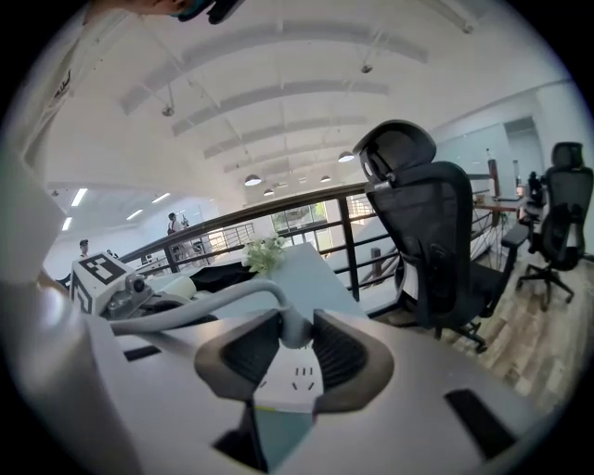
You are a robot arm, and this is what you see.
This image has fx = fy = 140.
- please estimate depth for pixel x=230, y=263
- Roughly 580 millimeters.
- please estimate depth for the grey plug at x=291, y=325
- Roughly 95 millimeters.
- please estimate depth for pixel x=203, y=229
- Roughly 876 millimeters.
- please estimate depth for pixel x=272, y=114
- Roughly 2973 millimeters.
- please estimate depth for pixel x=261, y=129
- Roughly 3525 millimeters.
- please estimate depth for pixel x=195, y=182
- Roughly 3623 millimeters.
